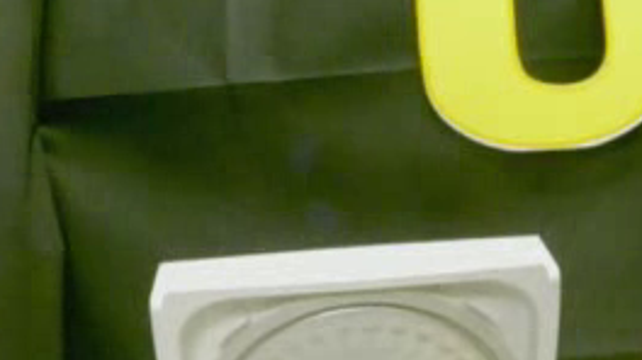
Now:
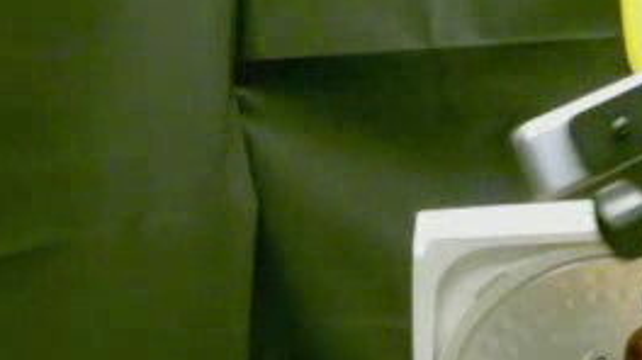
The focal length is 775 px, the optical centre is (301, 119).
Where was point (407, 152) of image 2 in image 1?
[209, 189]
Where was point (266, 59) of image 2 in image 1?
[68, 98]
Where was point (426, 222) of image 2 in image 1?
[167, 274]
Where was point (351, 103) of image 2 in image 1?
[150, 139]
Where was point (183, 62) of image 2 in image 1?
out of view
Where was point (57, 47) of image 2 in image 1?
out of view
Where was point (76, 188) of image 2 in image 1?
out of view
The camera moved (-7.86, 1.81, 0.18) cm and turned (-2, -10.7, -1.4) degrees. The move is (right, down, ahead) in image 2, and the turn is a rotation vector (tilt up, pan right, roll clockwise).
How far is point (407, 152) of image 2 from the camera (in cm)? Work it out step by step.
Same point in image 1: (209, 189)
Lens distortion: too large to triangulate
Estimated depth ≈ 104.4 cm
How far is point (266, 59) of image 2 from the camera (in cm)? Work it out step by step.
Same point in image 1: (68, 98)
Lens distortion: too large to triangulate
Estimated depth ≈ 114.3 cm
